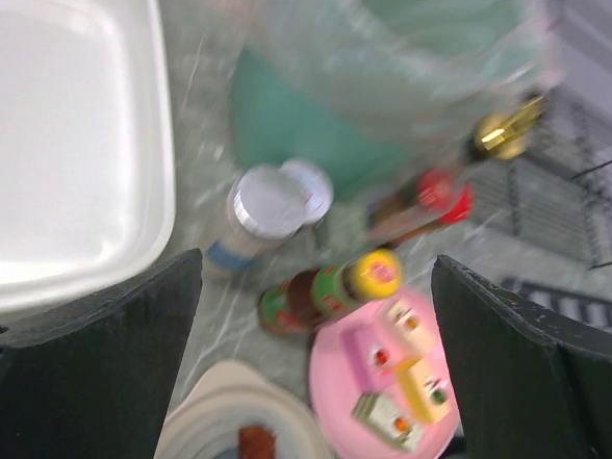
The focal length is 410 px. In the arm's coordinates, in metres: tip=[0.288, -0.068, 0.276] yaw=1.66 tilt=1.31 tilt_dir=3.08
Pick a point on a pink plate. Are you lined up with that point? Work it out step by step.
Pink plate: pixel (334, 391)
Where the gripper would land if lowered straight down: (178, 330)
Offset right in the image ~ 0.161 m
Offset up in the image ~ -0.051 m
Image right, in the arm's axes = (cos(yaw), sin(yaw)) = (cos(1.66), sin(1.66)) = (-0.089, 0.996)
Image up, in the arm's axes = (-sin(yaw), cos(yaw)) = (-0.996, -0.089)
Move = offset right * image right + offset up * image up = 0.161 * (-0.089, 0.996) + (-0.051) * (-0.996, -0.089) = (0.036, 0.165) m
Goal = tip + move = (0.288, -0.068) + (0.036, 0.165) = (0.324, 0.097) m
Distance to move = sqrt(0.036**2 + 0.165**2) = 0.169 m
Lined up (within 0.02 m)? 0.169 >= 0.02, so no
